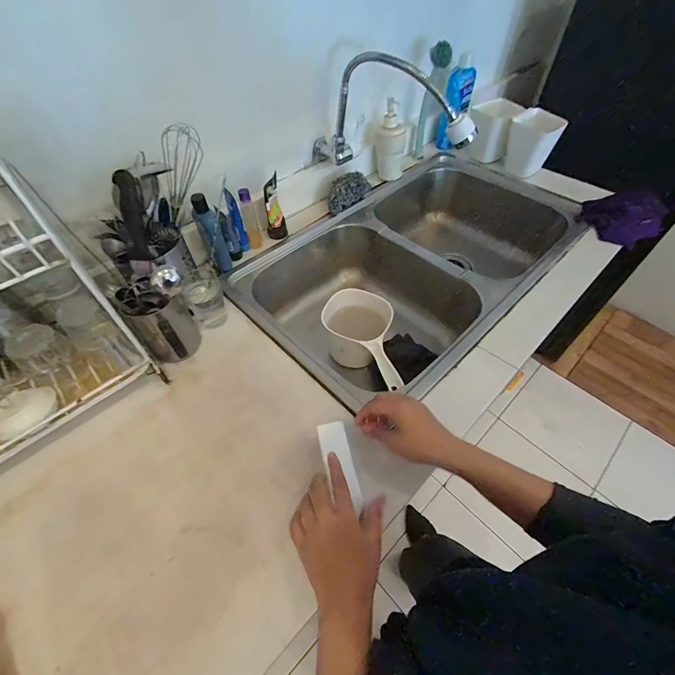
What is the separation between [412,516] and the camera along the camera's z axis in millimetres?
1178

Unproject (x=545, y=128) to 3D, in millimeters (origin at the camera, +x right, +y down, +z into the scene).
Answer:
(516, -518, 834)

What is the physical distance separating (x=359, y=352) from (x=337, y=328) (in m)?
0.067

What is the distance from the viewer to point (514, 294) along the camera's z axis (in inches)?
26.62

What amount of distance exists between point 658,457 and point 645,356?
0.477 metres

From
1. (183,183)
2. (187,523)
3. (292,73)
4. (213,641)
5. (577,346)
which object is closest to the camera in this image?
(213,641)

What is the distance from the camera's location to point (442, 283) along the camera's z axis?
735 millimetres

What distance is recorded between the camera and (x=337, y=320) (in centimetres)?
70.0

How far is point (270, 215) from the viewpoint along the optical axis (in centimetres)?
72.1

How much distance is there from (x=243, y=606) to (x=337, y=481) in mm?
179

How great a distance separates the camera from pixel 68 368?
1.643ft

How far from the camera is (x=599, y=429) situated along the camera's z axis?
1450mm

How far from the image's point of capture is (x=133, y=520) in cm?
43.2

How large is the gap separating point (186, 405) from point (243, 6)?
2.665 feet

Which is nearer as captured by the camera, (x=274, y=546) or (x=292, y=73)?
(x=274, y=546)

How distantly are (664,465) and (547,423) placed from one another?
40.6cm

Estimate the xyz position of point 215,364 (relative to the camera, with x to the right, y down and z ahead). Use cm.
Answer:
(-20.7, 4.5, 57.0)

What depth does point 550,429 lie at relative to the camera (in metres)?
1.543

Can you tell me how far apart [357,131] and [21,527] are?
934 millimetres

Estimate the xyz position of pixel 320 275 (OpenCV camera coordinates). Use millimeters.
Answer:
(-44, -159, 866)

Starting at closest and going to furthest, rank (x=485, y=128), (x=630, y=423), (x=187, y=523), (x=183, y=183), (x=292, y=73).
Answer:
(x=187, y=523) → (x=183, y=183) → (x=292, y=73) → (x=485, y=128) → (x=630, y=423)

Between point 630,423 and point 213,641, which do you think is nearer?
point 213,641

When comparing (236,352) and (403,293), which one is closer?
(236,352)
